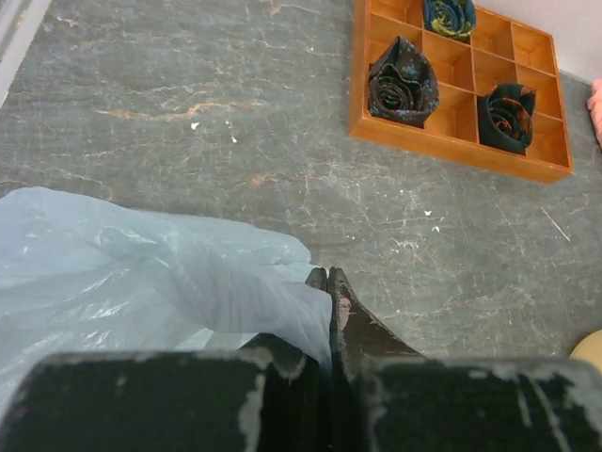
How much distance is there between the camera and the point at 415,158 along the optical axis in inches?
21.90

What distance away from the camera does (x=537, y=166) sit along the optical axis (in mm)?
562

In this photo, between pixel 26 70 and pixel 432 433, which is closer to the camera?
pixel 432 433

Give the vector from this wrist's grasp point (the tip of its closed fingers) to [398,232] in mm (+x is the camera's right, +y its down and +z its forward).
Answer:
(116, -11, 365)

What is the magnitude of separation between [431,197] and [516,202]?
0.494 feet

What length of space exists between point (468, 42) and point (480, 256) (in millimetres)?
322

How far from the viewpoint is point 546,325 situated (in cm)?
53.5

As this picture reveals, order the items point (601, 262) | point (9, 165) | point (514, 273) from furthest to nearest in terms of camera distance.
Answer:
point (601, 262) → point (514, 273) → point (9, 165)

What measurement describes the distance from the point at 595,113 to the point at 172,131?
0.703 m

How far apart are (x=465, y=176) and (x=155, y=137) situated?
413 mm

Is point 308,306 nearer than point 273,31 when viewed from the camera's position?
Yes

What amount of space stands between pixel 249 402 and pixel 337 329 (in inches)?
2.34

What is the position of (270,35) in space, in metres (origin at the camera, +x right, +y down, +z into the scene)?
(-0.040, -0.256, 0.550)

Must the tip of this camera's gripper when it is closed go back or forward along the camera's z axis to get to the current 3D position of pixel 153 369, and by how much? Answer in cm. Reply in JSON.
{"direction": "back", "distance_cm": 11.5}

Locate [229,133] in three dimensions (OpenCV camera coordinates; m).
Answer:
(-0.083, -0.110, 0.492)

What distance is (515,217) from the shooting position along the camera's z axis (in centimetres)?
57.5

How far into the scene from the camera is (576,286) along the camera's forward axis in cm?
57.1

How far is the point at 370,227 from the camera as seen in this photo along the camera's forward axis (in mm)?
506

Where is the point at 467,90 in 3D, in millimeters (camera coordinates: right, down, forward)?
(237, -192, 558)

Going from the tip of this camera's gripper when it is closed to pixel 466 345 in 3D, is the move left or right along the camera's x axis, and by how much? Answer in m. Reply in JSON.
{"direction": "right", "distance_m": 0.198}

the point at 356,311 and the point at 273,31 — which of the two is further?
the point at 273,31

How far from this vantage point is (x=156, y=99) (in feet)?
1.576

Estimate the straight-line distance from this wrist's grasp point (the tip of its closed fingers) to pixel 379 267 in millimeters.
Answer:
356

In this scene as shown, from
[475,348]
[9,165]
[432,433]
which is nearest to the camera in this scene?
[432,433]

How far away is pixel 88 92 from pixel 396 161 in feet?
1.234

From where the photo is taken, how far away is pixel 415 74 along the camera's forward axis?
0.525 m

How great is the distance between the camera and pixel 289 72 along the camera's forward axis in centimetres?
54.0
